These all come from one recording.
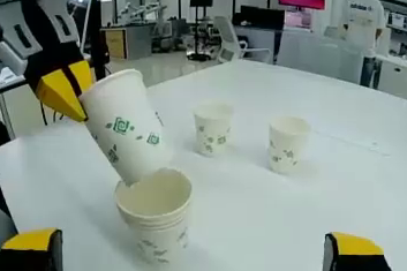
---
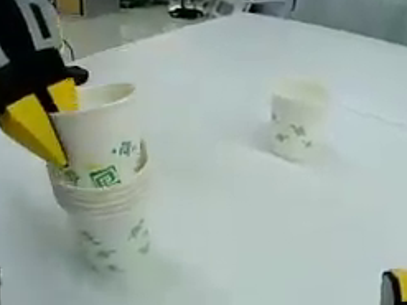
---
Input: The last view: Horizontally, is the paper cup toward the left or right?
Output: right
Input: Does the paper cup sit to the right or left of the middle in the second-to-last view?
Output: left
